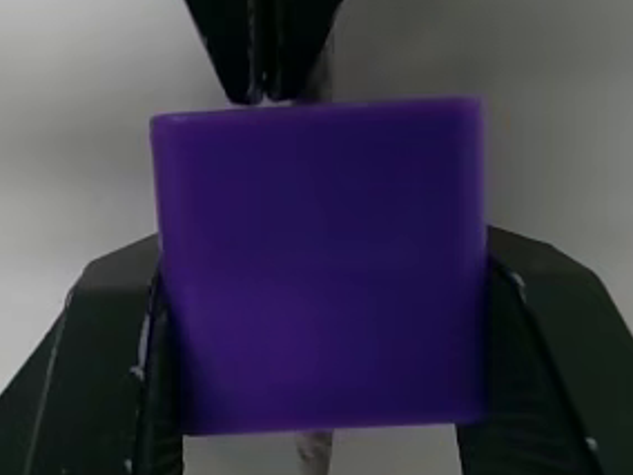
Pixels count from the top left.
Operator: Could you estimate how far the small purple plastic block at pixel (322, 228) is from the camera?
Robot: The small purple plastic block at pixel (322, 228) sits about 75mm away.
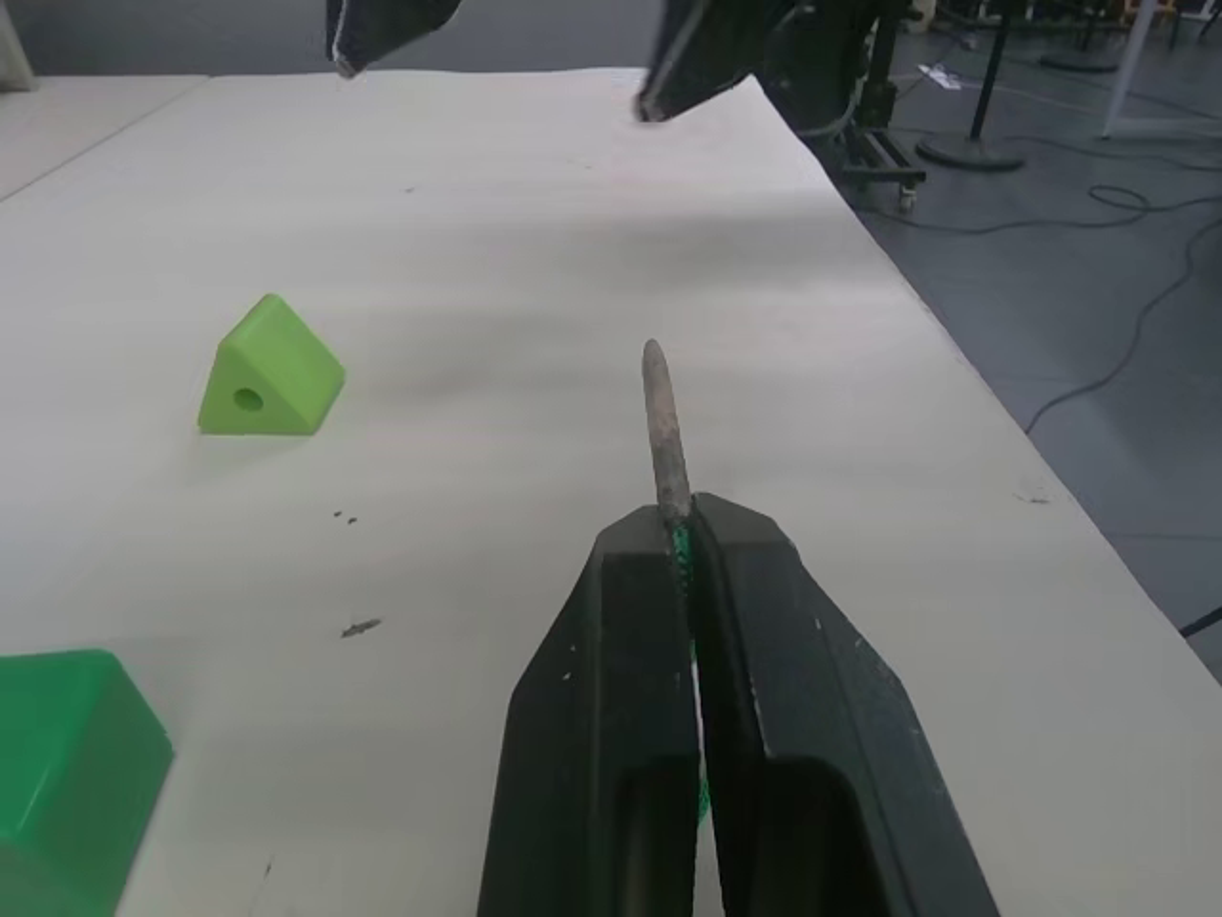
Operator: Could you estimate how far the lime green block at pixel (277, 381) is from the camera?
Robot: The lime green block at pixel (277, 381) sits about 197mm away.
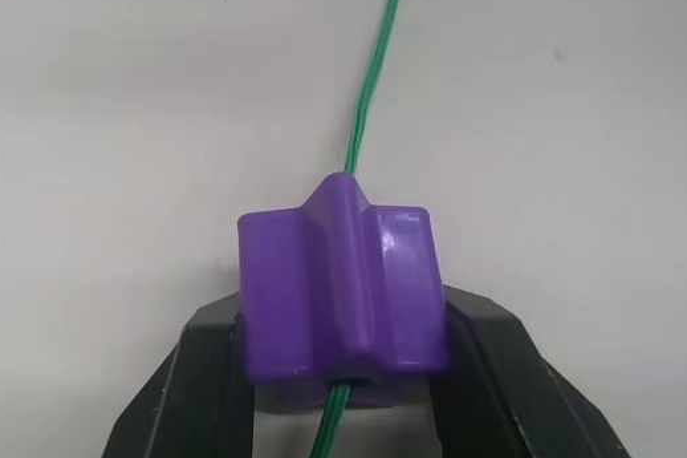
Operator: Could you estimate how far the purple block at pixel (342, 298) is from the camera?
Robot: The purple block at pixel (342, 298) sits about 74mm away.
